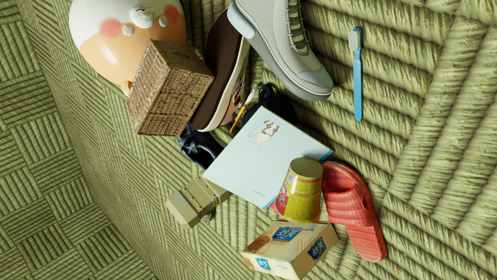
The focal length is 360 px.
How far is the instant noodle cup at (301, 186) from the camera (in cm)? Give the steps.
Edges: (298, 157), (298, 222)
Actual size parallel to the image plane ≈ 13.6 cm
Size in pixels = 222 - 157 = 65 px
Depth = focal length * actual size / size in pixels = 360 * 13.6 / 65 = 75.3 cm
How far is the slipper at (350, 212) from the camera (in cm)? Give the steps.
Edges: (336, 162), (365, 259)
Actual size parallel to the image plane ≈ 21.0 cm
Size in pixels = sqrt((365 - 336)^2 + (259 - 162)^2) = 101 px
Depth = focal length * actual size / size in pixels = 360 * 21.0 / 101 = 74.9 cm
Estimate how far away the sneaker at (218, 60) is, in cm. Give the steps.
Edges: (227, 9), (202, 131)
Actual size parallel to the image plane ≈ 28.1 cm
Size in pixels = sqrt((227 - 202)^2 + (131 - 9)^2) = 125 px
Depth = focal length * actual size / size in pixels = 360 * 28.1 / 125 = 80.9 cm
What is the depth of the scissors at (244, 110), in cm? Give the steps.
Edges: (257, 84), (230, 132)
Actual size parallel to the image plane ≈ 12.5 cm
Size in pixels = sqrt((257 - 230)^2 + (132 - 84)^2) = 55 px
Depth = focal length * actual size / size in pixels = 360 * 12.5 / 55 = 81.8 cm
